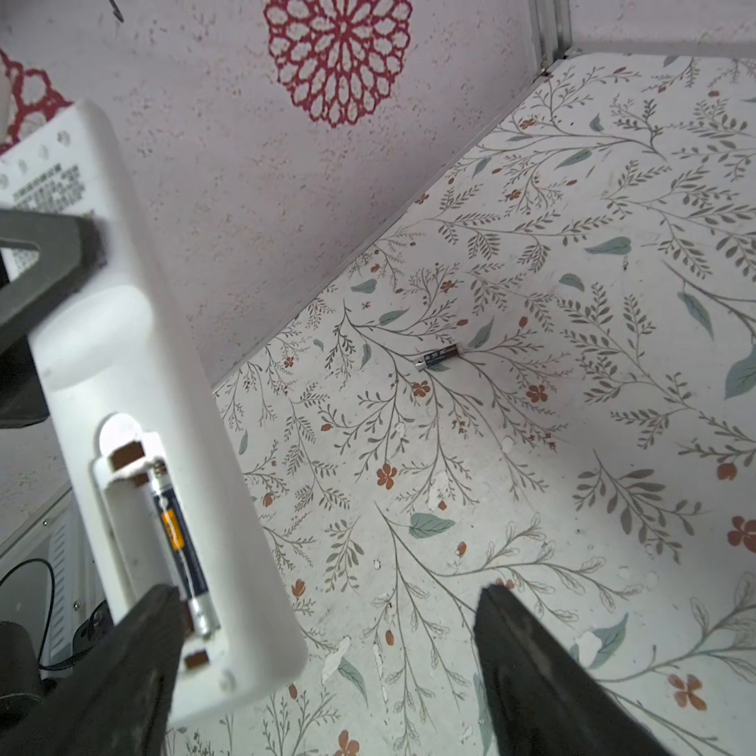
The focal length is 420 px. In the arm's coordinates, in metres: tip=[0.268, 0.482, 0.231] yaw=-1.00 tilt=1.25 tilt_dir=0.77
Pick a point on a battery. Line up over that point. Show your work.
Battery: at (193, 584)
Where the gripper would land: (520, 699)
Offset right in the image ~ -0.041 m
Offset up in the image ~ 0.011 m
Image right, in the arm's axes = (cos(yaw), sin(yaw)) = (cos(-1.00), sin(-1.00)) = (0.540, -0.841)
Image up, in the arm's axes = (-sin(yaw), cos(yaw)) = (0.841, 0.540)
Move = offset right * image right + offset up * image up = -0.041 * (0.540, -0.841) + 0.011 * (0.841, 0.540) = (-0.013, 0.040) m
New position = tip + move = (0.268, 0.482) + (-0.013, 0.040) = (0.255, 0.522) m
Length of the move = sqrt((-0.013)**2 + 0.040**2) = 0.042 m
Lined up before moving (within 0.02 m)? 0.042 >= 0.02, so no
